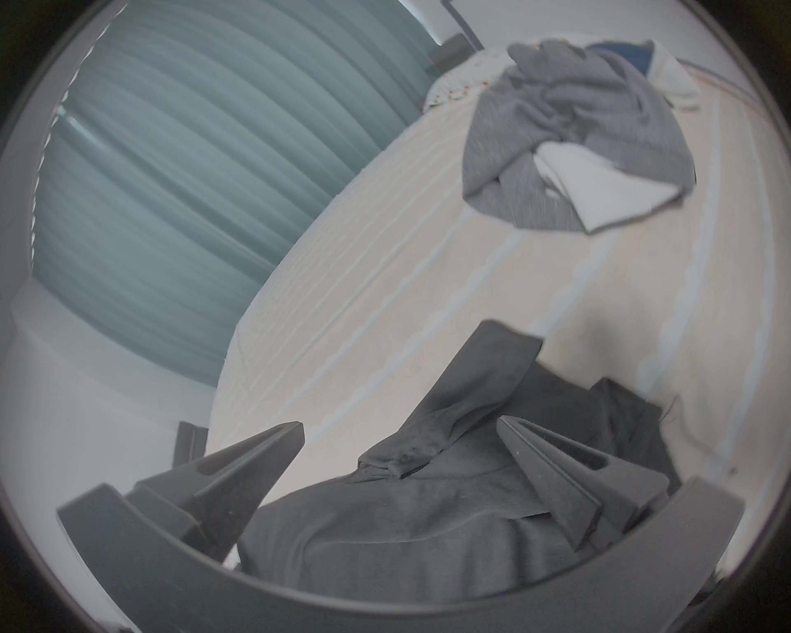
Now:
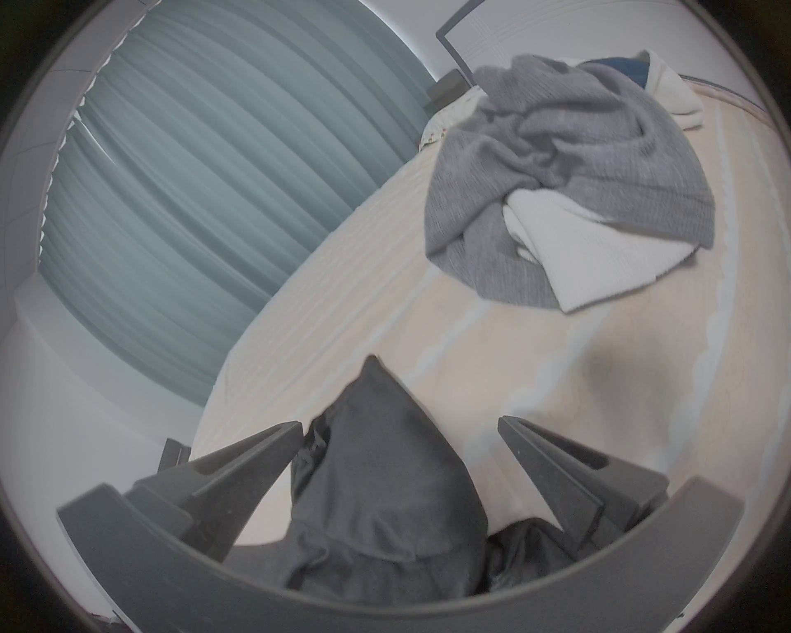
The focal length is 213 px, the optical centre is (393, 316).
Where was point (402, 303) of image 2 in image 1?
[441, 240]
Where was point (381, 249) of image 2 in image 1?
[405, 201]
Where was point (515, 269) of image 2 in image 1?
[548, 201]
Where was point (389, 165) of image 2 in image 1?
[390, 127]
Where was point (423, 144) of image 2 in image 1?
[428, 105]
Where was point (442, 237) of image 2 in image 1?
[480, 179]
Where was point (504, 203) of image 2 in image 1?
[534, 152]
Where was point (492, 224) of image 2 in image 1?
[527, 167]
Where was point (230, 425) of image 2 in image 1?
[255, 387]
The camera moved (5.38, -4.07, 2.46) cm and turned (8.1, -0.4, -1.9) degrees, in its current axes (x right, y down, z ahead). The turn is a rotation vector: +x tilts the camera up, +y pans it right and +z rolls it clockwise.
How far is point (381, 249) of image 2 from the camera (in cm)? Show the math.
Same point in image 1: (405, 201)
Lens distortion: too large to triangulate
Depth ≈ 37.8 cm
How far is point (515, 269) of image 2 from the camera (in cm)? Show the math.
Same point in image 1: (548, 201)
Lens distortion: too large to triangulate
Depth ≈ 13.1 cm
